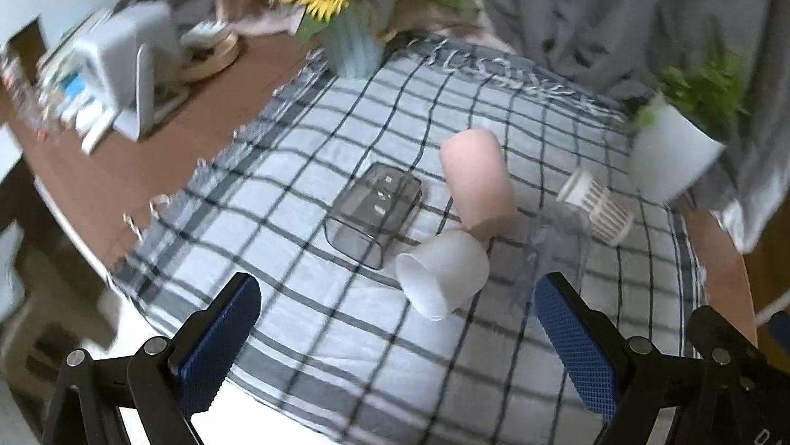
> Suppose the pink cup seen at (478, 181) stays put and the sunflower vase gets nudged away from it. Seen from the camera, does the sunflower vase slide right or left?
Left
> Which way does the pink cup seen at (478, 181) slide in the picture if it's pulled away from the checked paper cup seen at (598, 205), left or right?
Left
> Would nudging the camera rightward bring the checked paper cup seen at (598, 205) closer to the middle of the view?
Yes
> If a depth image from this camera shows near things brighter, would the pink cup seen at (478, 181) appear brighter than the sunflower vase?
Yes
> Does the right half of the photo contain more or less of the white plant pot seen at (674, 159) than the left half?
More
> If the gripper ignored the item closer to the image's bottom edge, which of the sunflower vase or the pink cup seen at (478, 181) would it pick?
The sunflower vase
